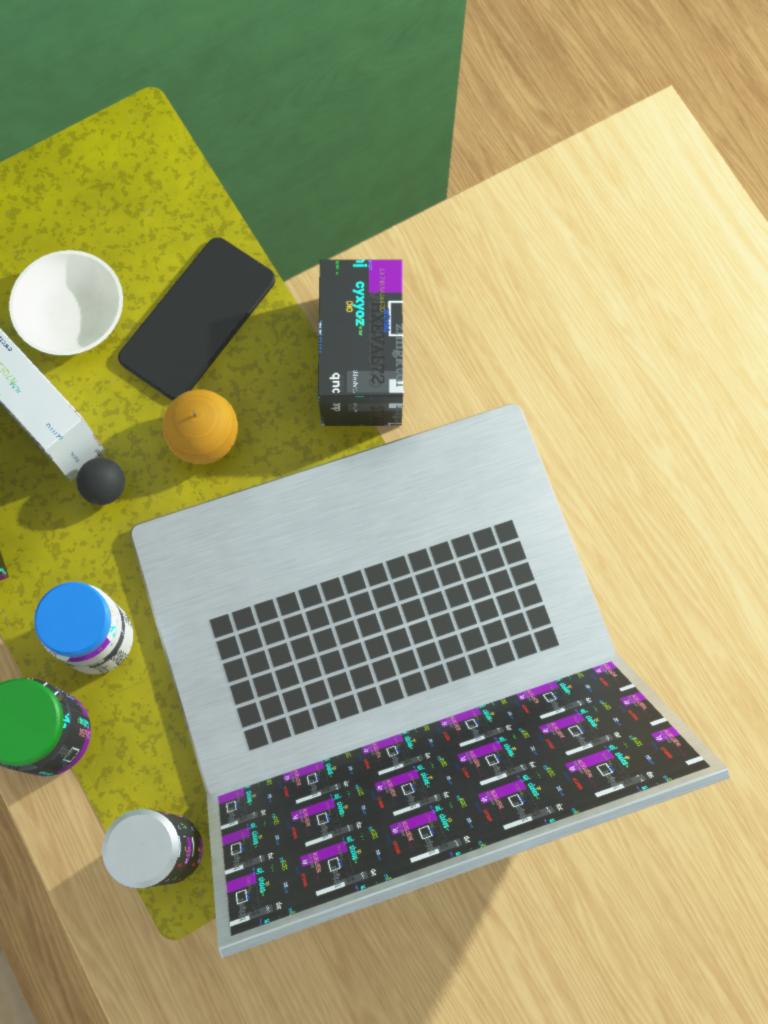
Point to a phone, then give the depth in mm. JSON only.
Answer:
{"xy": [196, 318], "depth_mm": 1123}

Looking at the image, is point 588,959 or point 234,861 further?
point 588,959

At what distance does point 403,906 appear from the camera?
3.299ft

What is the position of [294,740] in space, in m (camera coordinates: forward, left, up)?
(1.026, 0.071, -0.182)

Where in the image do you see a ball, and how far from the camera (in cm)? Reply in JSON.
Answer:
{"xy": [100, 481], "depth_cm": 105.3}

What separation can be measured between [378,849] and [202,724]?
222 mm

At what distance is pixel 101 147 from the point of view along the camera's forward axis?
1.175m

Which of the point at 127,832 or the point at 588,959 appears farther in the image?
the point at 588,959

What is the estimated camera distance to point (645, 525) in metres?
1.085

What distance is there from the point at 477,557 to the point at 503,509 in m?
0.047

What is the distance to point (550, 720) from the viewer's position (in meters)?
0.969

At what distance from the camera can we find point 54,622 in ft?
3.169

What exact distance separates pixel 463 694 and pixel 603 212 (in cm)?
45.5

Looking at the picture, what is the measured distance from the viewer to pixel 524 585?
41.68 inches

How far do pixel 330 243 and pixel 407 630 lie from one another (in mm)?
1059

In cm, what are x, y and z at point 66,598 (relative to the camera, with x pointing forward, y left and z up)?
(97.1, 23.9, -6.5)

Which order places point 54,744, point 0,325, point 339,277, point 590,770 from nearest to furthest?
point 590,770
point 54,744
point 339,277
point 0,325

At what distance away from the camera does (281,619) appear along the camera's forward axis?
3.447ft

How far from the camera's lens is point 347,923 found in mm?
1002
